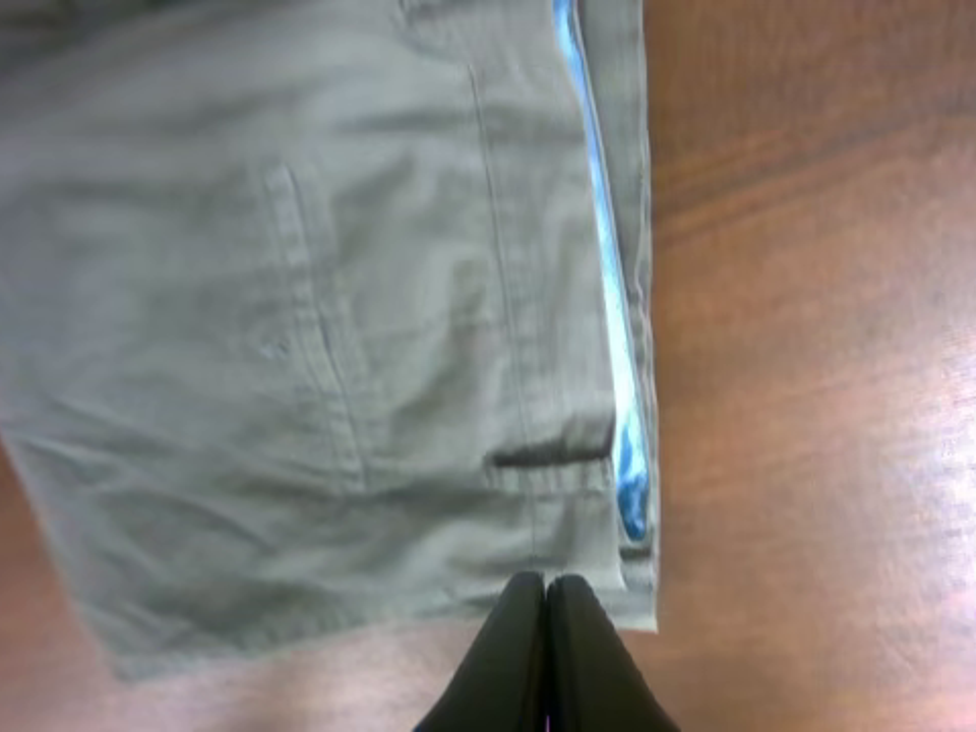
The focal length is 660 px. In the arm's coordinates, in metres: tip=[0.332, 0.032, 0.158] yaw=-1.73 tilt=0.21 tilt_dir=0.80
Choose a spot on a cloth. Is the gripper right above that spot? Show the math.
Cloth: pixel (255, 214)
Where the gripper would land: (622, 320)
Offset right in the picture ≈ -0.151 m
Offset up in the picture ≈ 0.038 m
Picture right, in the arm's axes = (cos(yaw), sin(yaw)) = (cos(-1.73), sin(-1.73)) = (-0.159, -0.987)
Picture up, in the arm's axes = (-sin(yaw), cos(yaw)) = (0.987, -0.159)
Move = offset right · picture right + offset up · picture up = -0.151 · (-0.159, -0.987) + 0.038 · (0.987, -0.159) = (0.062, 0.143) m
Goal = tip + move = (0.332, 0.032) + (0.062, 0.143) = (0.394, 0.175) m
Distance to move = √(0.062² + 0.143²) = 0.156 m
Lined up (within 0.02 m)? 0.156 ≥ 0.02, so no
